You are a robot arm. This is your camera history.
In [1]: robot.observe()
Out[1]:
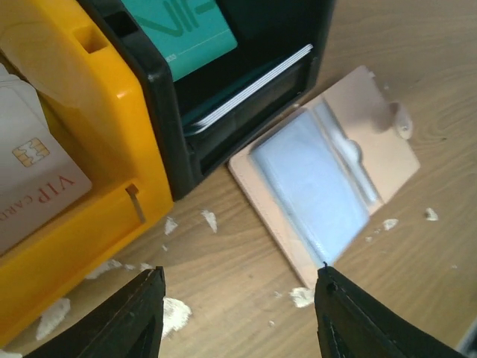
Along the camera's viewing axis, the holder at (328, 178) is 21.2 cm out.
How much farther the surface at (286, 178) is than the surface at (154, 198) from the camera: 7.1 cm.
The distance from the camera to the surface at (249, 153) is 18.3 cm.
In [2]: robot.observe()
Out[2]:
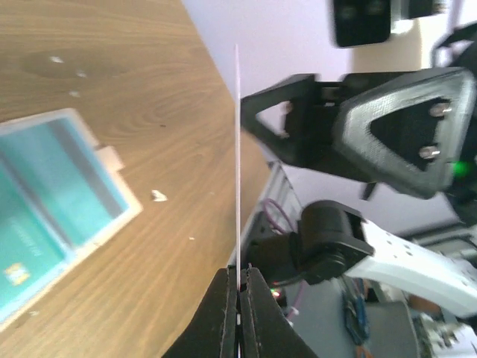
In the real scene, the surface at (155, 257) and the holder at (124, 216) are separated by 5.2 cm, point to point.
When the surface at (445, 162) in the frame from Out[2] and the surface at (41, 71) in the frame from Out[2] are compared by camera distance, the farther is the surface at (41, 71) in the frame from Out[2].
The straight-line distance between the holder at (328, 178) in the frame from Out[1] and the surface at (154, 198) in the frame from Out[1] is 13.6 cm.
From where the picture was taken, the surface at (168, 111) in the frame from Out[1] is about 9.5 cm away.
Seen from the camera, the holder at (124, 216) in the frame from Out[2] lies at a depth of 23.8 cm.
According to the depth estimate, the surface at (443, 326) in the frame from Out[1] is 27.0 cm from the camera.
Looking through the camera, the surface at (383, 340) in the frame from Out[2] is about 80.2 cm away.
